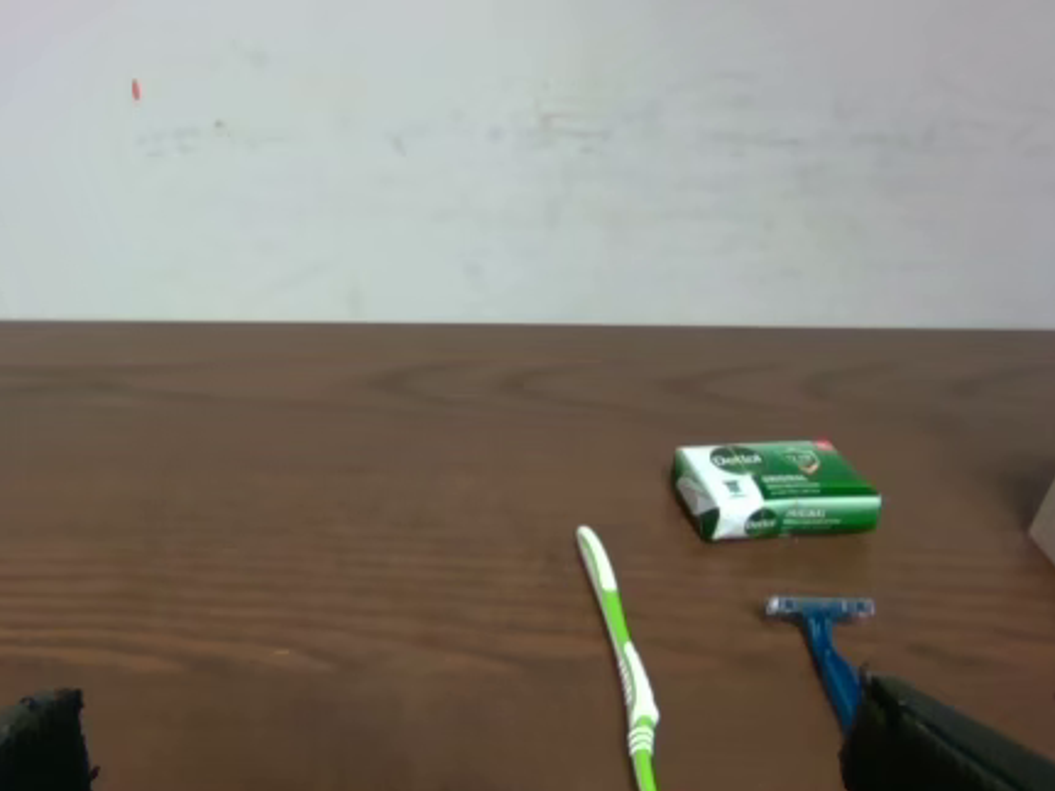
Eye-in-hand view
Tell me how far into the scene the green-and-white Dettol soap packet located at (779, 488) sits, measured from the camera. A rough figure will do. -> Roughly 39 cm from the viewpoint.
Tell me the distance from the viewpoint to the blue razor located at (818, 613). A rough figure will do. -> The blue razor located at (818, 613) sits about 34 cm away.
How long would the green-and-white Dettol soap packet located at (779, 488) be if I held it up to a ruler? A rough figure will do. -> I'd put the green-and-white Dettol soap packet located at (779, 488) at 9 cm.
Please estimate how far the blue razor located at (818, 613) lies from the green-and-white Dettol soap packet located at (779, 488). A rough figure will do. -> Roughly 7 cm in a straight line.
